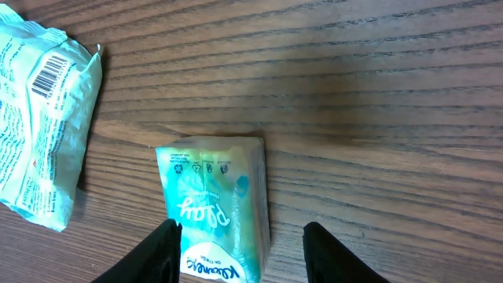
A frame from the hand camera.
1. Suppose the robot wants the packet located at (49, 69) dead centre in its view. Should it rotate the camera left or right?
Left
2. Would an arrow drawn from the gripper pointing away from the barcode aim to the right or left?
Right
